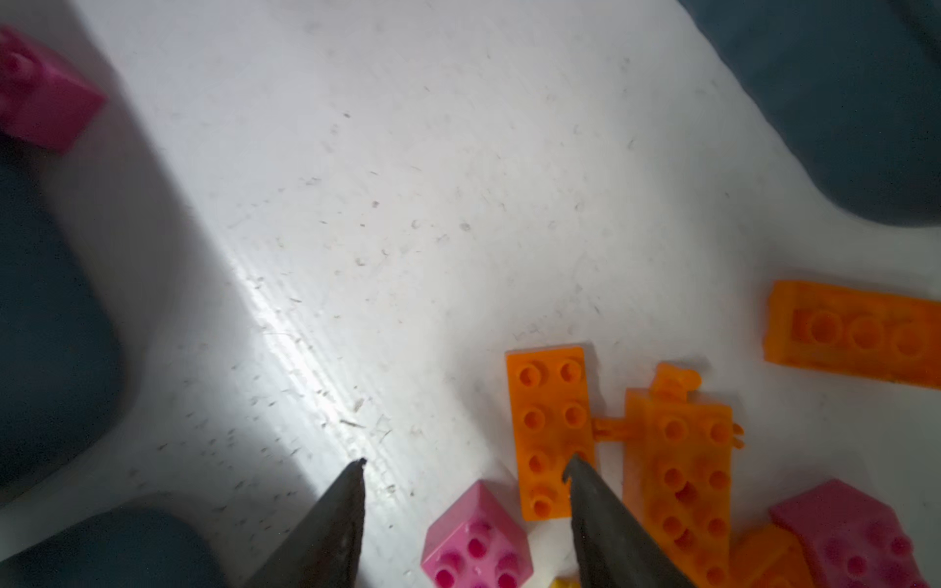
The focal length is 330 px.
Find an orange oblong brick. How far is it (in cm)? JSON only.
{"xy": [552, 432], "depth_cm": 13.3}
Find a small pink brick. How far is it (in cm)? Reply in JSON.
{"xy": [476, 540], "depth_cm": 12.5}
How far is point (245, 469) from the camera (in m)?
0.147
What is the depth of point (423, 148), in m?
0.146
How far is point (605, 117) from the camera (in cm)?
14.3
